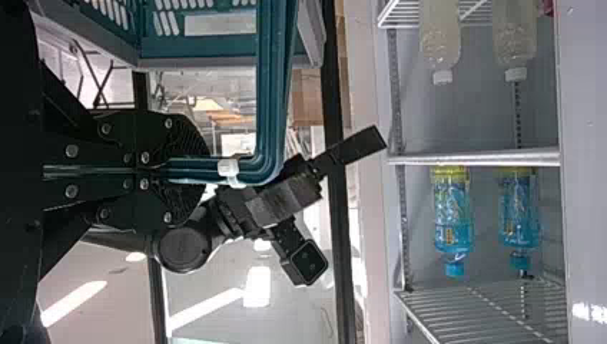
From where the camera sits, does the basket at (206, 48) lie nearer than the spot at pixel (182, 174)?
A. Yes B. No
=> B. No
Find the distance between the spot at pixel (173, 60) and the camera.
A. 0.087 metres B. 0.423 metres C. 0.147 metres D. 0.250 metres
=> B. 0.423 metres
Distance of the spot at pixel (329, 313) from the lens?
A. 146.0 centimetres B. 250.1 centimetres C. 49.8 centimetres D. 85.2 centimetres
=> A. 146.0 centimetres
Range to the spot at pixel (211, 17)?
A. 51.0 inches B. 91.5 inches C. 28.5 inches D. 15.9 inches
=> D. 15.9 inches
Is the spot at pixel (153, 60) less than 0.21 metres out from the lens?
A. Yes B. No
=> B. No
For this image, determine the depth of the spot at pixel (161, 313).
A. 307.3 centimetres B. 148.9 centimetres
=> B. 148.9 centimetres
